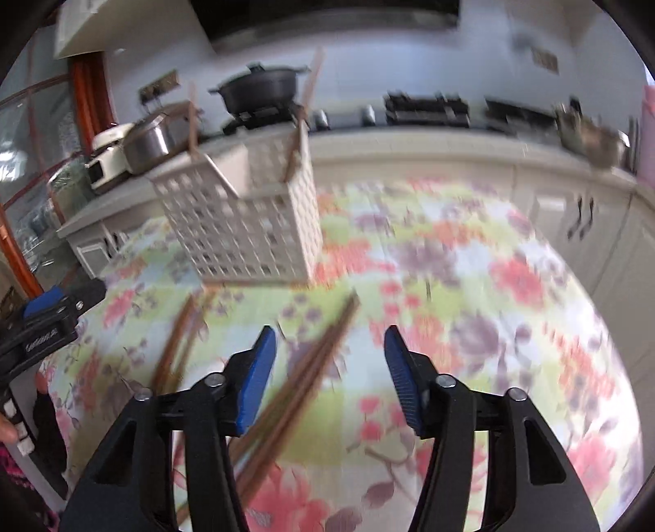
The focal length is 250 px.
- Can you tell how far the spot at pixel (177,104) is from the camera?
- About 0.63 m
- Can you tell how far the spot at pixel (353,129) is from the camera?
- About 0.45 m
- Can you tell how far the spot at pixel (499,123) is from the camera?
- About 0.57 m
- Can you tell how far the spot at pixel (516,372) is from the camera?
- About 0.15 m
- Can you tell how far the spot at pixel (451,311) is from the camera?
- About 0.21 m
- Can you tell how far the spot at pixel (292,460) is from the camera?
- About 0.13 m
